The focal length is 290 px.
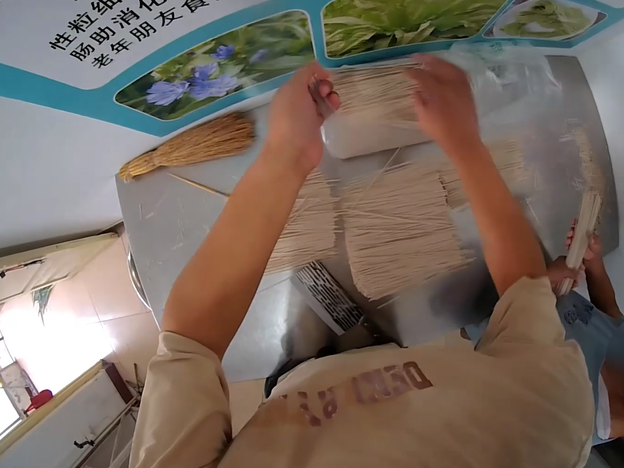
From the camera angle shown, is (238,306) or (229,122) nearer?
(238,306)

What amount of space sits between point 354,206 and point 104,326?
6.912 feet

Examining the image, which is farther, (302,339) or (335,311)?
(302,339)

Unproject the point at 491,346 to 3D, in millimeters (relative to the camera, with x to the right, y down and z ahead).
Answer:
(211, 137, 273)

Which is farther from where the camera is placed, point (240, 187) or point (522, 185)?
point (522, 185)

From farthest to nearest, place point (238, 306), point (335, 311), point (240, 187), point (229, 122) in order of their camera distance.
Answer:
point (335, 311) → point (229, 122) → point (238, 306) → point (240, 187)

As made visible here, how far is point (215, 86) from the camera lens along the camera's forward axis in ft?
1.520

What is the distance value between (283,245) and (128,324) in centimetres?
184.4

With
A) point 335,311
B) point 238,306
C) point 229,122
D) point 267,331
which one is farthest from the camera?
point 267,331

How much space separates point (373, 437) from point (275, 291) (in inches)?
21.16

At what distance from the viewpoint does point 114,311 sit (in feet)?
5.585

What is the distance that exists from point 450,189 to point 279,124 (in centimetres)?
50.3

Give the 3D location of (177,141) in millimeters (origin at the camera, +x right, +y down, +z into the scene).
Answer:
(-341, -226, 632)

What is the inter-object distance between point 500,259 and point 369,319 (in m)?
0.382

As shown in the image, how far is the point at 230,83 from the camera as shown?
0.476 metres

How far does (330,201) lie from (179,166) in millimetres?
404

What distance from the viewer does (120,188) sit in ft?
2.333

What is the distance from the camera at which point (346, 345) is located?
68.2cm

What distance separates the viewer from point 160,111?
18.68 inches

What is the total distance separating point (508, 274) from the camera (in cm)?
35.4

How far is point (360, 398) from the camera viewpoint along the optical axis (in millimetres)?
281

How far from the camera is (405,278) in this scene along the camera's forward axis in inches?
25.80

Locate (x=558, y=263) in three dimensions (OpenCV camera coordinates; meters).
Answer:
(0.586, 0.077, 0.491)
